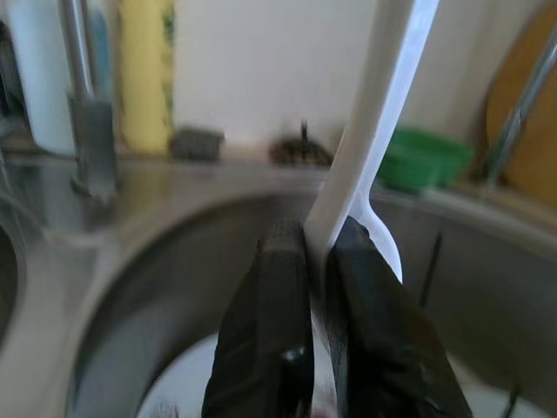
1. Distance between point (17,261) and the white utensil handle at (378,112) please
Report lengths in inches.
8.5 inches
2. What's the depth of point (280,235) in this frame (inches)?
3.0 inches
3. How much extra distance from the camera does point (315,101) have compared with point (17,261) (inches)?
8.7 inches
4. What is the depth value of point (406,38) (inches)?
2.4 inches
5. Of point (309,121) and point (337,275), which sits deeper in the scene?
point (309,121)
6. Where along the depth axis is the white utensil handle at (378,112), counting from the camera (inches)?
2.5 inches
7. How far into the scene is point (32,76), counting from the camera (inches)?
11.0 inches
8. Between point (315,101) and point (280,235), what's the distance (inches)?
14.5 inches
